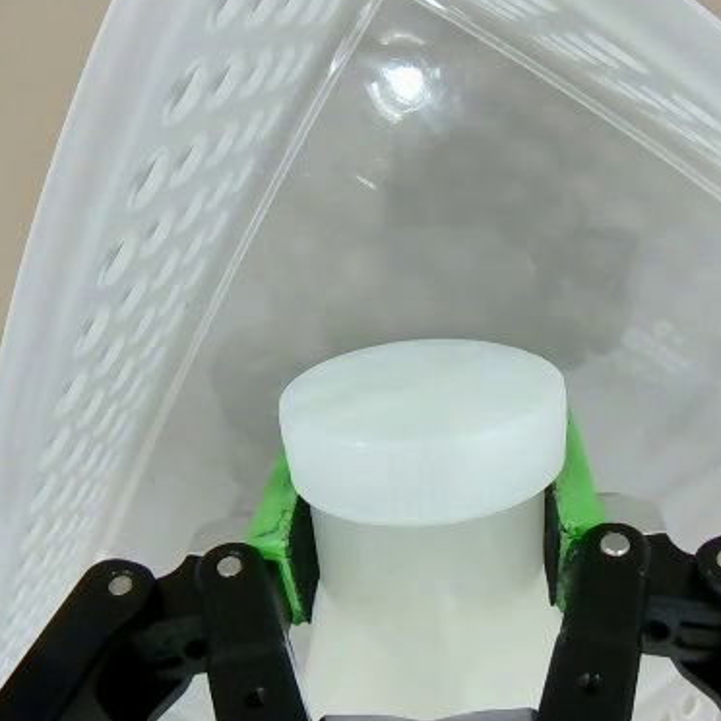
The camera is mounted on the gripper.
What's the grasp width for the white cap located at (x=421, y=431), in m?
roughly 0.050 metres
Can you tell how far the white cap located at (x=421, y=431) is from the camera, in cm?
The camera is 11.1 centimetres from the white cap located at (x=421, y=431).
